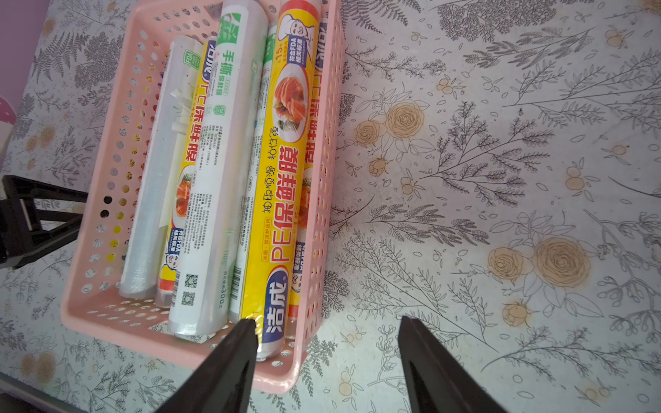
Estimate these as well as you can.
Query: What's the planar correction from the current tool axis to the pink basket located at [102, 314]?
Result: left: 0.234 m; down: 0.115 m
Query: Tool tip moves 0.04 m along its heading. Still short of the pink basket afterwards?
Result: yes
